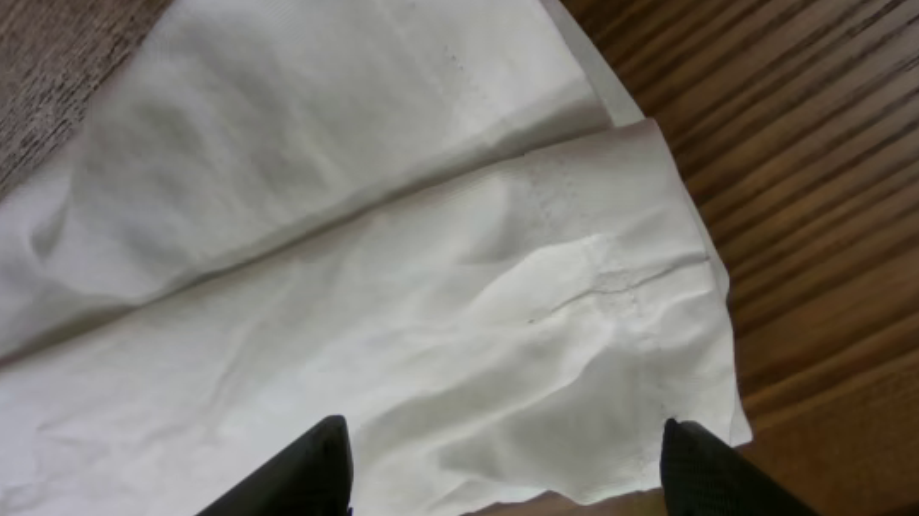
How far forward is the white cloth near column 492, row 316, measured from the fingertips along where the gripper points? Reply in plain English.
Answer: The axial distance from the jaws to the white cloth near column 492, row 316 is 0.056 m.
